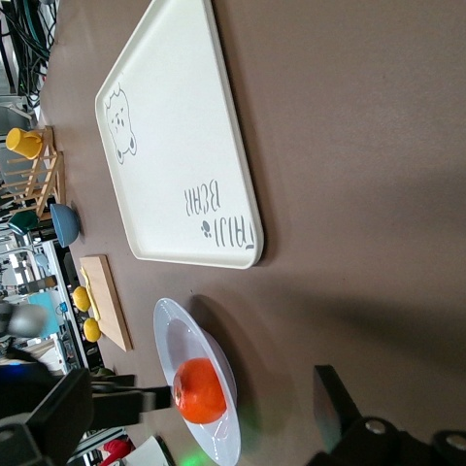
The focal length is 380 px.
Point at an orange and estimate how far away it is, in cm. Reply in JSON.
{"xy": [199, 395], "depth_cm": 42.9}
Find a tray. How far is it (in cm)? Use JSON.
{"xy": [166, 116], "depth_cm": 41.7}
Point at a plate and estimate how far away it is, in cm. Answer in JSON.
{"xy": [182, 340], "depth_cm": 52.6}
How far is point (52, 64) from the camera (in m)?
0.867
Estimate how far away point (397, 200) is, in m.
0.206
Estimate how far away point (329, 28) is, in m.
0.215
